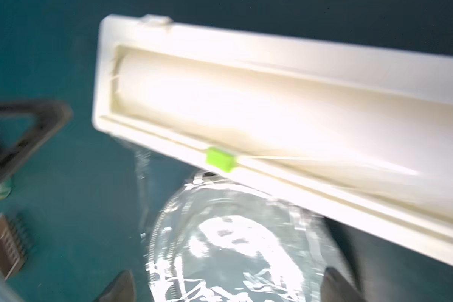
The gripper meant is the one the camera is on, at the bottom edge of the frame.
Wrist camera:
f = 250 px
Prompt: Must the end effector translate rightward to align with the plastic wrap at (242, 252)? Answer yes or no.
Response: yes

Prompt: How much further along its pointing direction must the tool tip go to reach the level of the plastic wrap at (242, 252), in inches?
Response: roughly 4.9 inches

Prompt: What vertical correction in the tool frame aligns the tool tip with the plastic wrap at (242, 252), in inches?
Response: 4.4 inches down

